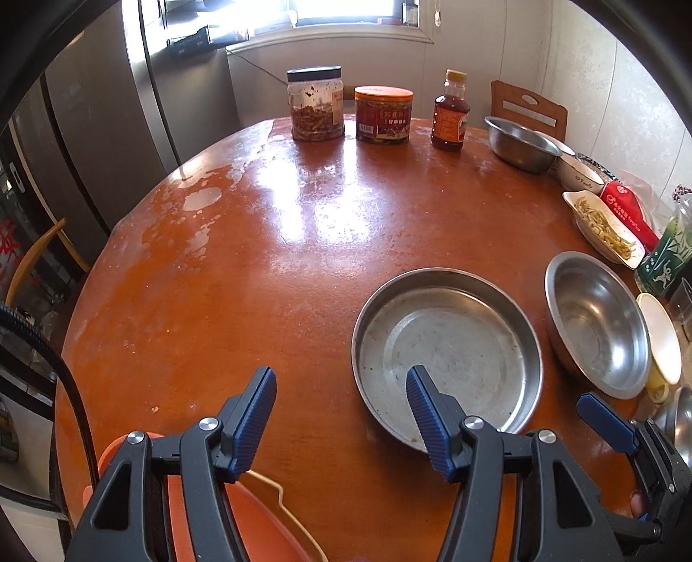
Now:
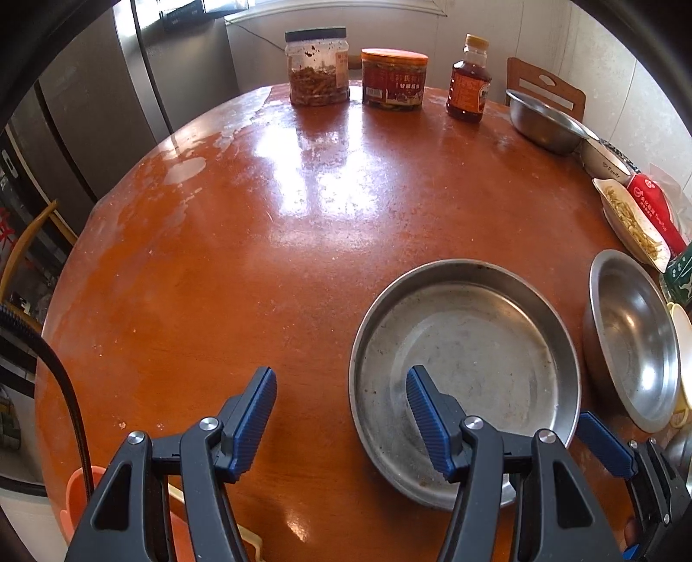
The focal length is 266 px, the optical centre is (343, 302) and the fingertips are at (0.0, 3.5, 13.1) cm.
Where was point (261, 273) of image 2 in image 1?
[277, 284]
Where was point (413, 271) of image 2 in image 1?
[395, 278]
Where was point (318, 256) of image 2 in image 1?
[324, 270]
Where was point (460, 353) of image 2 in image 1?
[438, 340]
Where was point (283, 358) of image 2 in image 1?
[300, 346]
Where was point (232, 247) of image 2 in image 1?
[253, 264]
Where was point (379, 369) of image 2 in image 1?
[373, 352]
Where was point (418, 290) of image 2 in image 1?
[402, 293]
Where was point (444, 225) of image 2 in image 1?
[424, 243]
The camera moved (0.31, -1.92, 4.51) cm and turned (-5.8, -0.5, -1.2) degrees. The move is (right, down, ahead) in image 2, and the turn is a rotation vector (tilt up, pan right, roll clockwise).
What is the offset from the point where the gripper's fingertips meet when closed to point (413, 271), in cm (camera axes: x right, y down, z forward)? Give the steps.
In image 1: (395, 278)
Lens distortion: small
Without the rotation = (395, 278) rotated by (5.8, 0.5, 1.2) degrees = (399, 252)
Shift in y = 252 - 271 = -19 px
Pixels from centre = 252 - 302 = -50 px
Depth = (focal length · move down - pixels from centre · move ahead) / shift = (266 · (-1.92) - (-50) · 4.51) / (-19) = (-510.72 - (-225.5)) / (-19) = -285.22 / (-19) = 15.0 cm
Right of the camera = (x - centre x) · depth / focal length = (413 - 343) · 15.0 / 266 = 3.9 cm
Down from the camera = (y - centre y) · depth / focal length = (271 - 302) · 15.0 / 266 = -1.7 cm
Offset = (right, down, depth) - fingertips = (3.9, -1.7, 15.0) - (0.0, 3.5, 13.1) = (3.9, -5.2, 1.9) cm
Between the fingers? no
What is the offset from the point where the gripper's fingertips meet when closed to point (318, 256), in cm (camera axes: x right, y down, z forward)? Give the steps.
In image 1: (324, 270)
Lens distortion: small
Without the rotation = (324, 270) rotated by (5.8, 0.5, 1.2) degrees = (327, 242)
Shift in y = 242 - 256 = -14 px
Pixels from centre = 242 - 302 = -60 px
Depth = (focal length · move down - pixels from centre · move ahead) / shift = (266 · (-1.92) - (-60) · 4.51) / (-14) = (-510.72 - (-270.6)) / (-14) = -240.12 / (-14) = 17.2 cm
Right of the camera = (x - centre x) · depth / focal length = (318 - 343) · 17.2 / 266 = -1.6 cm
Down from the camera = (y - centre y) · depth / focal length = (256 - 302) · 17.2 / 266 = -3.0 cm
Offset = (right, down, depth) - fingertips = (-1.6, -3.0, 17.2) - (0.0, 3.5, 13.1) = (-1.6, -6.5, 4.1) cm
Between the fingers? no
